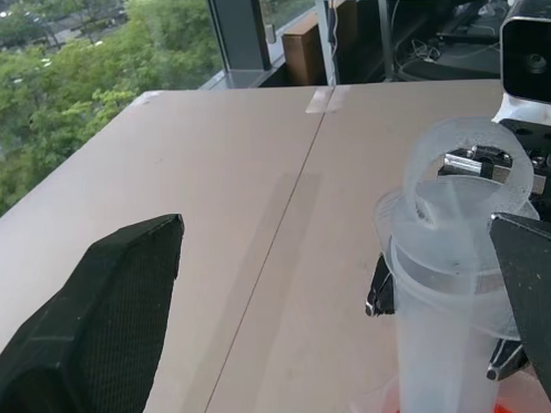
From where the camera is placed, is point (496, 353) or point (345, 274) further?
point (345, 274)

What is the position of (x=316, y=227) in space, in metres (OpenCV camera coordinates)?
(0.043, 0.022, 0.467)

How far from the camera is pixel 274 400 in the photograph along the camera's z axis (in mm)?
318

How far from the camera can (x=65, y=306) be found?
0.218 feet

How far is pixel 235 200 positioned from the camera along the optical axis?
52.9cm

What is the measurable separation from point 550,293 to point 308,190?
0.448 meters

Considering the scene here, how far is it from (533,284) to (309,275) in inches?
13.20

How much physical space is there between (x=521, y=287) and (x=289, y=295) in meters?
0.318

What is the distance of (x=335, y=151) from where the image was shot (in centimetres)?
58.5

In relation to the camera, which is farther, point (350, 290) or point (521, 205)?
point (350, 290)

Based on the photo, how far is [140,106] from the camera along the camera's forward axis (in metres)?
0.831

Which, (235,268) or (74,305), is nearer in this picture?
(74,305)

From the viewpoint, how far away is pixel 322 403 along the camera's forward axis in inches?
12.23

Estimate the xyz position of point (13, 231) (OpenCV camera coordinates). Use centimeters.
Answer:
(-33.5, 3.3, 57.6)

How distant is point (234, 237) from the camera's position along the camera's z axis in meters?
0.474

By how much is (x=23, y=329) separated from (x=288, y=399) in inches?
11.14

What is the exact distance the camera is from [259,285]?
412 mm

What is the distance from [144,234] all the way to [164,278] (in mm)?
11

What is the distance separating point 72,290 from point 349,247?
377 millimetres

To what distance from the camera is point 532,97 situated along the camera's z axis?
15.7cm

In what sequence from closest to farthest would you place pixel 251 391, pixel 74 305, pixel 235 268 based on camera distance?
pixel 74 305 → pixel 251 391 → pixel 235 268

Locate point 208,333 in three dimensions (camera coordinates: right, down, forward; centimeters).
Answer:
(-5.6, 10.7, 37.5)

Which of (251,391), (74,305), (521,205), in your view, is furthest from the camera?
(251,391)
